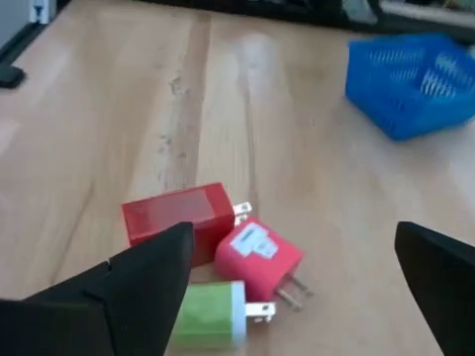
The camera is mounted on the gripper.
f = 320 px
To center on the pink charger, the arm must translate left.
As far as I can tell, the pink charger is 17 cm from the camera.
In the wrist camera image, pointing straight at the pink charger requires the gripper to move down.
